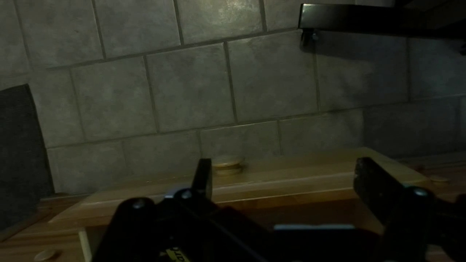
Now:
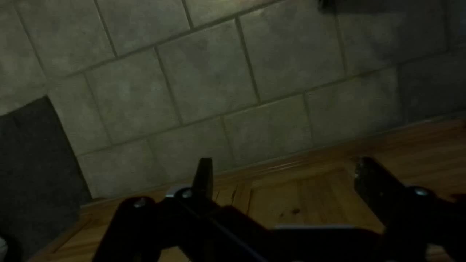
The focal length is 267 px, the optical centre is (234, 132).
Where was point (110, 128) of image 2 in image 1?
[86, 126]
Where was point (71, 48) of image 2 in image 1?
[61, 43]
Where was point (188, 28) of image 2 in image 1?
[178, 44]
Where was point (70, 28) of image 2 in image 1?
[64, 23]
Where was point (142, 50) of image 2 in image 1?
[131, 56]
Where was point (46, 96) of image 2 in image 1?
[26, 84]
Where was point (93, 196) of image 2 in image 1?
[56, 191]
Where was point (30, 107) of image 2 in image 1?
[8, 93]
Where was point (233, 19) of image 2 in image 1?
[221, 43]
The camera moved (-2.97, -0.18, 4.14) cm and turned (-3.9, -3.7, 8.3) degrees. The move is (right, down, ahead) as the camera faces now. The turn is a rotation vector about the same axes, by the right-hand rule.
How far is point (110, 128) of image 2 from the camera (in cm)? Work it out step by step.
In image 1: (86, 126)
Lens distortion: small
With the camera's turn undone = (86, 126) rotated by (3.9, 3.7, -8.3) degrees = (107, 128)
Parallax in x = 107 − 110 = -3 px, too small to triangulate
Depth ≈ 106.3 cm
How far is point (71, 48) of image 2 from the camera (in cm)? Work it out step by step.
In image 1: (61, 43)
Lens distortion: small
With the camera's turn undone = (61, 43) rotated by (3.9, 3.7, -8.3) degrees = (69, 51)
Parallax in y = 51 − 48 = 3 px, too small to triangulate
Depth ≈ 100.7 cm
